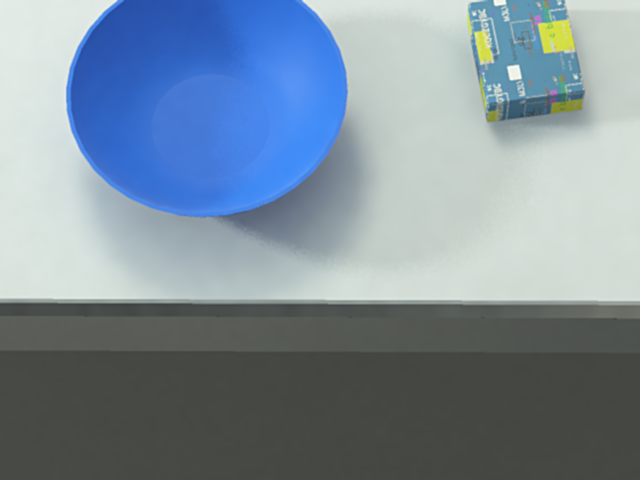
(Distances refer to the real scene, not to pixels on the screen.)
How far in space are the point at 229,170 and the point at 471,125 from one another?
0.549 feet

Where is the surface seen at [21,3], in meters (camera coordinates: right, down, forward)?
(-0.208, -0.165, 1.732)

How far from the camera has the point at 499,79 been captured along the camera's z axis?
167.0 cm

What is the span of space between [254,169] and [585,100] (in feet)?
0.76

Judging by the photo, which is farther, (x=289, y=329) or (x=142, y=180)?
(x=142, y=180)

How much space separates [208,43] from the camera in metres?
1.70

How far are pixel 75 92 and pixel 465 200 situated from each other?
269mm

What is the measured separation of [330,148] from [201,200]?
0.10 metres

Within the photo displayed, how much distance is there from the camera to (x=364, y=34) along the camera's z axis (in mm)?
1717

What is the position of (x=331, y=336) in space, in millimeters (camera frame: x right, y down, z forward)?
(6, 51, 1321)

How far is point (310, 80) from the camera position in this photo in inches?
65.94

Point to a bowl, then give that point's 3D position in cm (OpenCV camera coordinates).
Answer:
(206,101), at (-7.7, -9.4, 169.1)

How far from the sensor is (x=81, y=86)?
1.65 m

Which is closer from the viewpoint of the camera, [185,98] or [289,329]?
[289,329]

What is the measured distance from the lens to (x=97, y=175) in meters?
1.67

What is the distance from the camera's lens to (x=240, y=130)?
1681 millimetres

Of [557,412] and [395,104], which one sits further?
[395,104]

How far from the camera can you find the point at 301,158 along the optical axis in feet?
5.41
